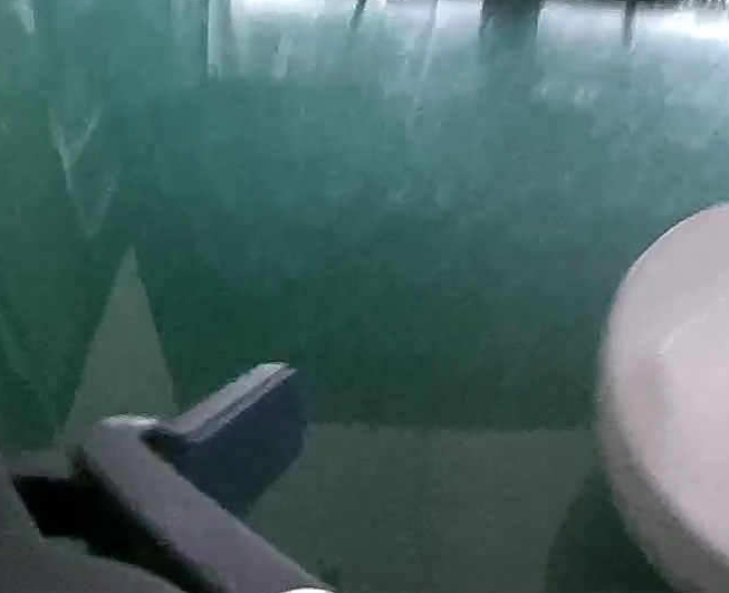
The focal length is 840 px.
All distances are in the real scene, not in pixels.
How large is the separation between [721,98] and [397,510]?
0.214 m

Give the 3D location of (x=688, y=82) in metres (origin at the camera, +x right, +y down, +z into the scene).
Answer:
(0.128, -0.085, 0.306)

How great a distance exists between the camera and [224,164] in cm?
27.9

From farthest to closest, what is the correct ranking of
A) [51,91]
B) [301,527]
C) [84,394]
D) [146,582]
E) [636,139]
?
1. [51,91]
2. [636,139]
3. [84,394]
4. [301,527]
5. [146,582]

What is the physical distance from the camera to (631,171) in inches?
10.64

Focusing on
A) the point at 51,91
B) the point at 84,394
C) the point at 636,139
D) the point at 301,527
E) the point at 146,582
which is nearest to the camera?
the point at 146,582

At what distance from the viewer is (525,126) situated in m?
0.288

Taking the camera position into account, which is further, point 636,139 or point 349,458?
point 636,139

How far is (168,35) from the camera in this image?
0.340 metres

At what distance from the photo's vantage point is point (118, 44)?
33.7cm

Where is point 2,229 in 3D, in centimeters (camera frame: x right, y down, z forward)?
(-12.3, -1.8, 26.2)

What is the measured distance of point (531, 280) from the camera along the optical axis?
23.8cm

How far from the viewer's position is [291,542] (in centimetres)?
18.7

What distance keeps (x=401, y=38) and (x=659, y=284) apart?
0.668 ft

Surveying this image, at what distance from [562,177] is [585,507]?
12.2 cm

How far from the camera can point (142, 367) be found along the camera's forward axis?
0.729ft

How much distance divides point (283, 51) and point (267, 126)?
51 mm

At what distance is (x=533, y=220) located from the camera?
0.255m

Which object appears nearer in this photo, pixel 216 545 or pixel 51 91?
pixel 216 545

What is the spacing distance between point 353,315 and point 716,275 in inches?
4.03

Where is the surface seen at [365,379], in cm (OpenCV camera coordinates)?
(0.0, 2.1, 21.7)

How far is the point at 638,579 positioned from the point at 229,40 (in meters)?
0.261
